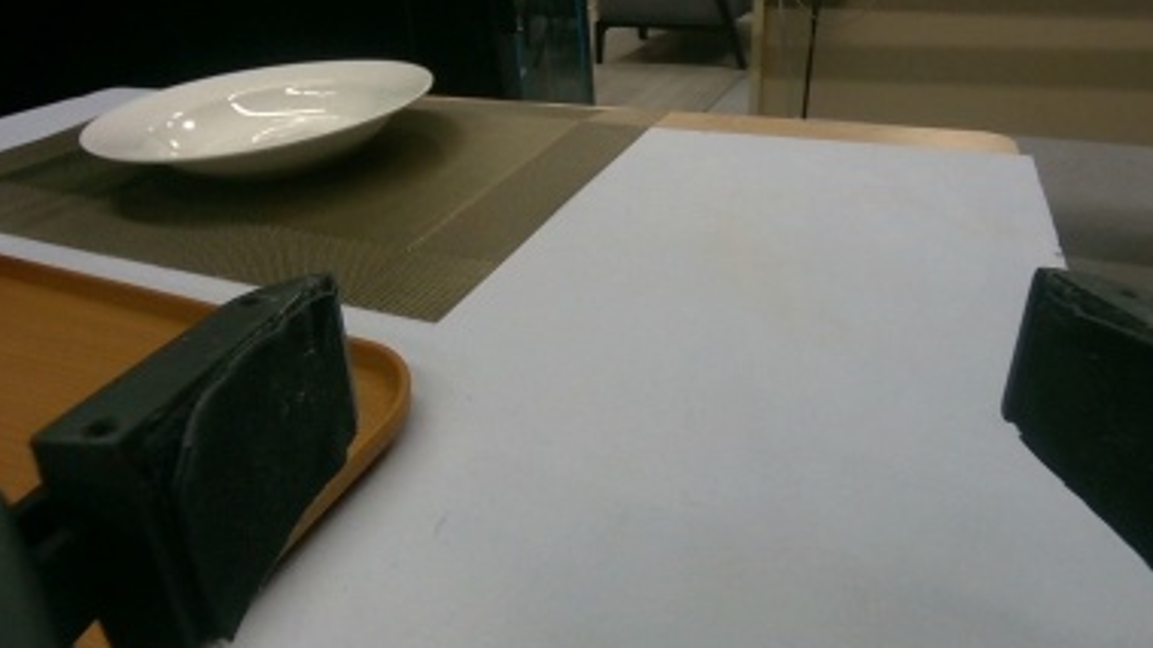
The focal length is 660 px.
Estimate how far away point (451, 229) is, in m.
0.342
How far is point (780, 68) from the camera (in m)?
1.490
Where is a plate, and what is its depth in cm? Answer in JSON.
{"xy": [257, 108], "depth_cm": 49.3}
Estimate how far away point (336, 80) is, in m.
0.507
